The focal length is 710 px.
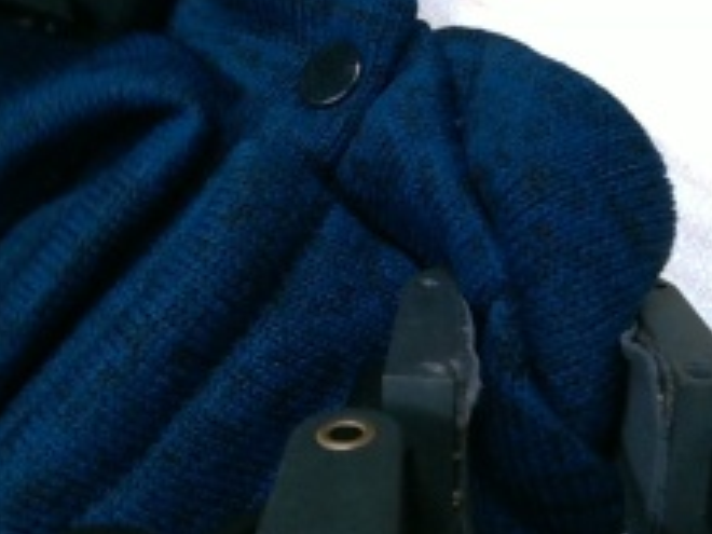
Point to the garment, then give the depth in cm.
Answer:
(111, 267), 9.5 cm

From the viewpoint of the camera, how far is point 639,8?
5.05 inches

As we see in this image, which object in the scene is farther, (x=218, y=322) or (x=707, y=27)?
(x=707, y=27)

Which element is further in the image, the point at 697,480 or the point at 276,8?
the point at 276,8

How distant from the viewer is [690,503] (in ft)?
0.224

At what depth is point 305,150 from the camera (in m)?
0.095

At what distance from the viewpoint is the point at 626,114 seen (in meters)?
0.081

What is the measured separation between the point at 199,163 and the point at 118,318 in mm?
23

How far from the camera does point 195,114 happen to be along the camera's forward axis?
0.319 ft

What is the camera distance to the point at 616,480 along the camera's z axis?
0.254 feet

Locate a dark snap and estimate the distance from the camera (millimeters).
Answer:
(331, 76), 98 millimeters

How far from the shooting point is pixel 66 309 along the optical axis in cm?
9.4

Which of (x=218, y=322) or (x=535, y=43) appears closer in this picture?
(x=218, y=322)

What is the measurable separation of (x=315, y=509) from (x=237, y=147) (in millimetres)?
53

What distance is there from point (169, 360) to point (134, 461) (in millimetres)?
13

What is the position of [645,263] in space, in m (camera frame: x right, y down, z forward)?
(0.034, 0.000, 0.078)

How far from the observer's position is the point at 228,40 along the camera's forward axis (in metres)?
0.110

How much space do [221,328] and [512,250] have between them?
0.037 metres

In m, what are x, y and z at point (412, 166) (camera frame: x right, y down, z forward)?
(0.007, -0.013, 0.089)
